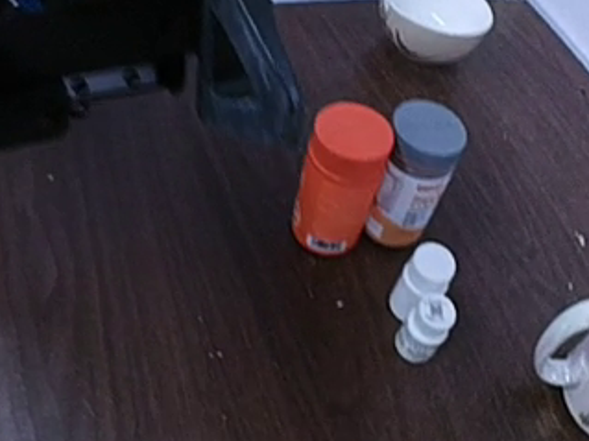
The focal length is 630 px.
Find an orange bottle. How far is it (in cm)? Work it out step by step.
Location: (351, 143)
Endpoints: (302, 170), (378, 189)
Size in the image = sqrt((378 - 302)^2 + (189 - 170)^2) = 78 px
True size ≈ 5.0 cm
Depth = focal length * true size / size in the image = 630 * 5.0 / 78 = 40.4 cm
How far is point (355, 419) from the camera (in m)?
0.396
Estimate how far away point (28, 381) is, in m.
0.385
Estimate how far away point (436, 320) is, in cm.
38.5
